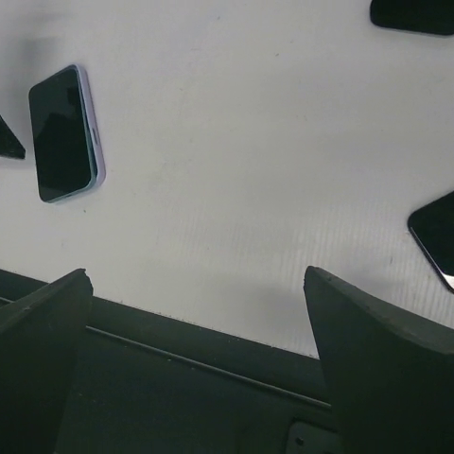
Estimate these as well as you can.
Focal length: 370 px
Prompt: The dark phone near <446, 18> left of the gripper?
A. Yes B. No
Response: B. No

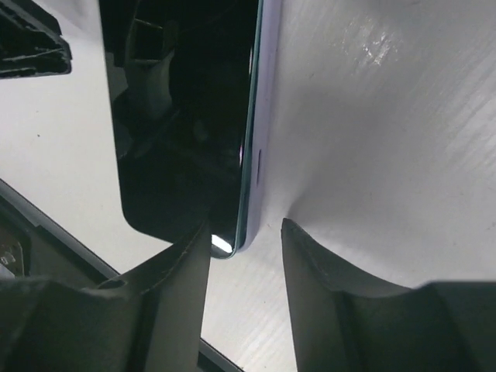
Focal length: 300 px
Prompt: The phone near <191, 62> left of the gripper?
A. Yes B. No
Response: A. Yes

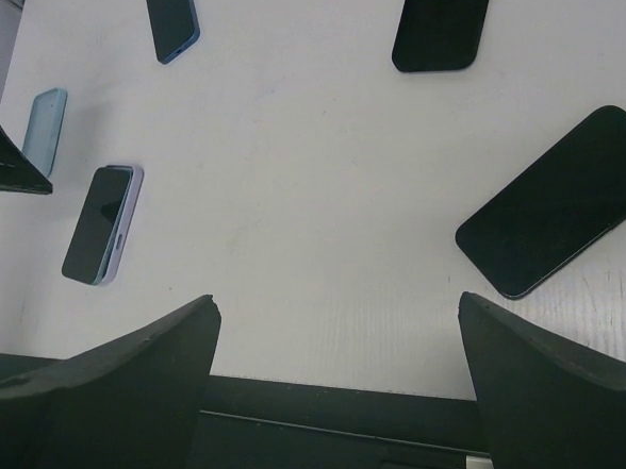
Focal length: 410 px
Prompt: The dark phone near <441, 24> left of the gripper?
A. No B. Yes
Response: A. No

